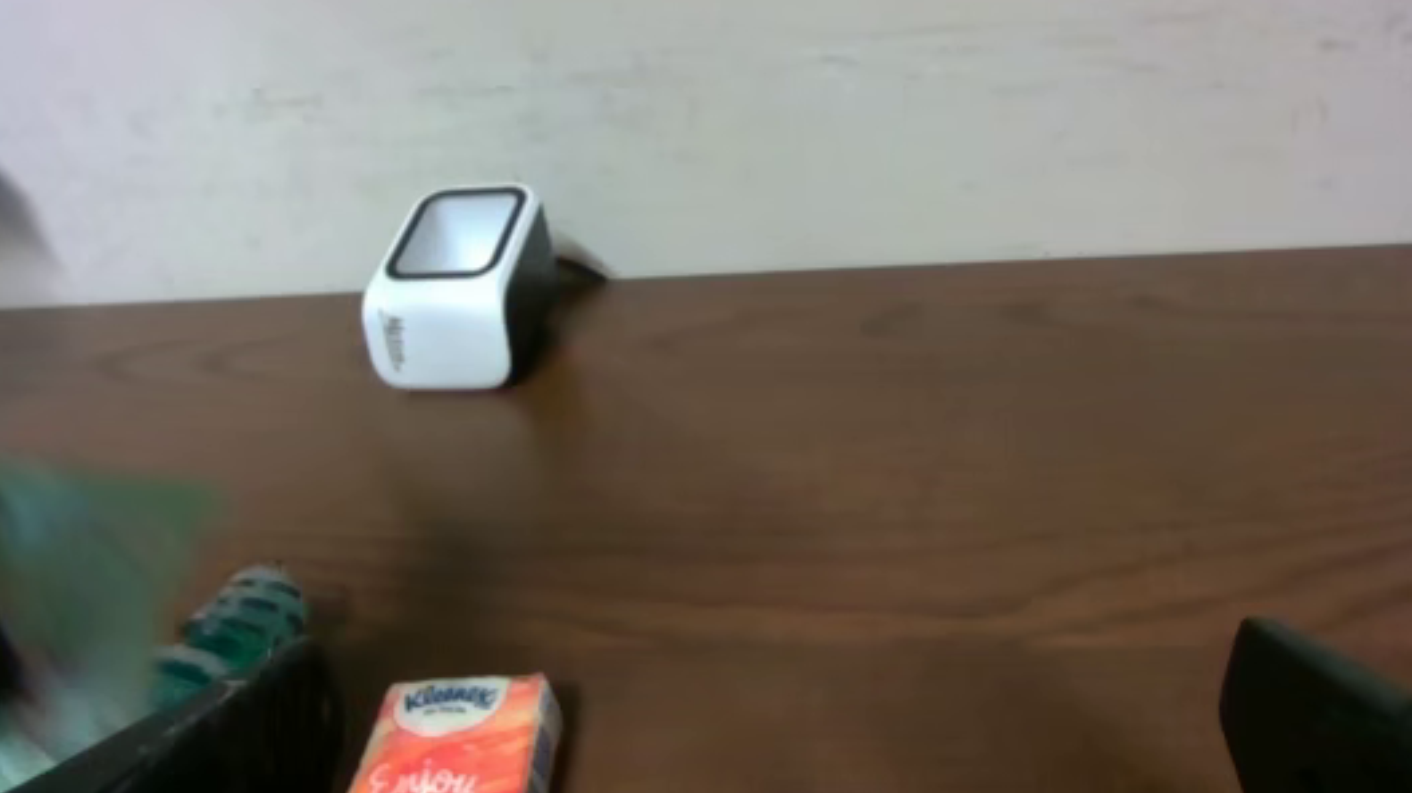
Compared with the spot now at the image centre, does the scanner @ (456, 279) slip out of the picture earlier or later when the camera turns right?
Earlier.
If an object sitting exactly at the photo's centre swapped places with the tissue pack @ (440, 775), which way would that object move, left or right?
Left.
